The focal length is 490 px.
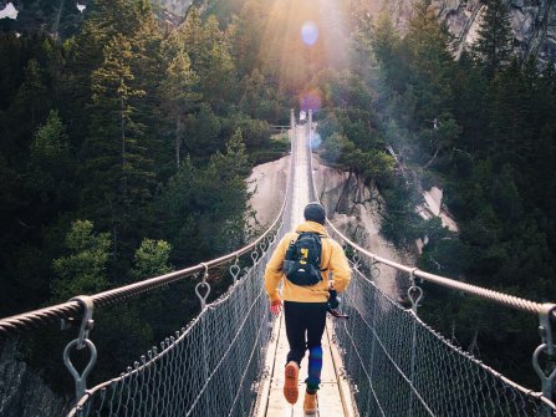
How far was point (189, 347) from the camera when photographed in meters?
2.37

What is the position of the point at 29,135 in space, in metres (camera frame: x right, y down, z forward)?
(-12.70, -3.76, 26.07)

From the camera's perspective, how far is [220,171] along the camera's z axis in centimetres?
2162

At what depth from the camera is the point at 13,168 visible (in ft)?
77.9

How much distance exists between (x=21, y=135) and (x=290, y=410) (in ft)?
85.6

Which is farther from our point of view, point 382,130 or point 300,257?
point 382,130

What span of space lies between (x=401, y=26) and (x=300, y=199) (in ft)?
113

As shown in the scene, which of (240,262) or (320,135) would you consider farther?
(320,135)

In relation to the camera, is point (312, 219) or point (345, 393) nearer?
point (312, 219)

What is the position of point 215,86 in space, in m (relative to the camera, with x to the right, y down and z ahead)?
(-3.68, -7.29, 29.55)

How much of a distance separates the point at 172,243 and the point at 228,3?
38.5m

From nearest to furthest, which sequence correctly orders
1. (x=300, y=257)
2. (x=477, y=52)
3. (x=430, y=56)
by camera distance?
(x=300, y=257) < (x=430, y=56) < (x=477, y=52)

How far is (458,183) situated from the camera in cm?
2370

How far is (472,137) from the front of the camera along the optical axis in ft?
92.7

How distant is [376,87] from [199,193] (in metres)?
13.8

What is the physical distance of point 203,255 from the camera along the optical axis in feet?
68.4

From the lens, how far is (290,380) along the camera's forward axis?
3.22 metres

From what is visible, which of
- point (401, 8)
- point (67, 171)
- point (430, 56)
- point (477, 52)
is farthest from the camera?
point (401, 8)

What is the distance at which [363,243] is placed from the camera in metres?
20.6

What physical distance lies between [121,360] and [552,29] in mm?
39793

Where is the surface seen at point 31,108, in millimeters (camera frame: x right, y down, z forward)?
(-12806, -5196, 26546)

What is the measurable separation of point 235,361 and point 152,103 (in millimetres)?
24212

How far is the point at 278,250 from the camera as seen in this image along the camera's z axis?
3.36 m
